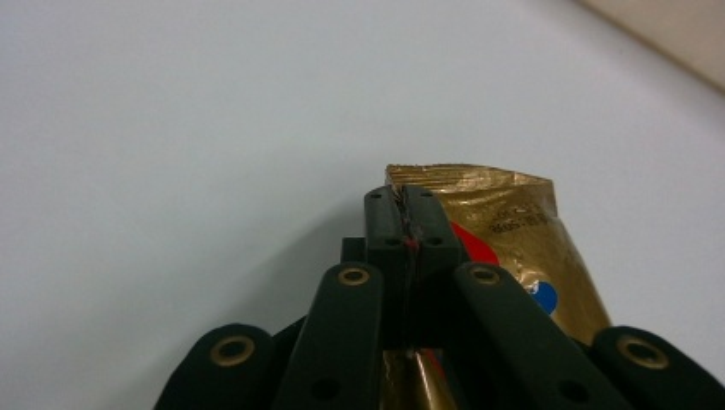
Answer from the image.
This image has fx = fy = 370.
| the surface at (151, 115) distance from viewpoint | 165 millimetres |
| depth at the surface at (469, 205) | 109 millimetres |
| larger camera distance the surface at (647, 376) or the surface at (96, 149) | The surface at (96, 149) |
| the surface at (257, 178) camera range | 155 millimetres |
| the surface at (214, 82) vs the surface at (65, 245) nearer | The surface at (65, 245) |
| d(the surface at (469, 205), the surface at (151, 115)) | 144 millimetres |
